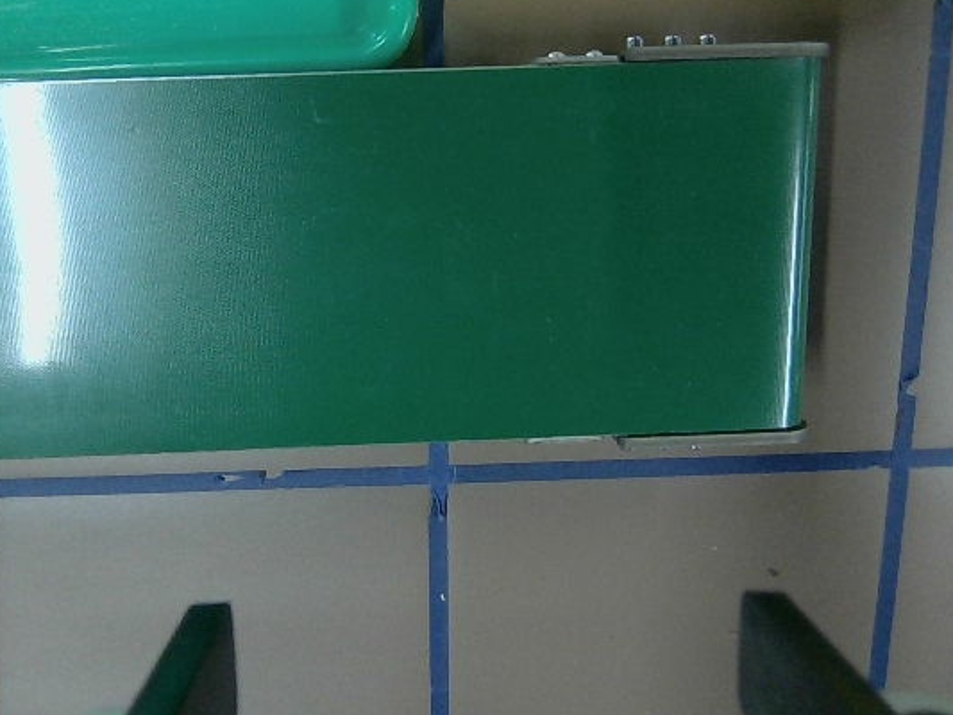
Left or right of the claw is the glossy dark-green conveyor belt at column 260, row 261?
Answer: Left.
The glossy dark-green conveyor belt — how far ahead of the fingertips along the approach axis (centimeters)?
Answer: 17.7 centimeters.
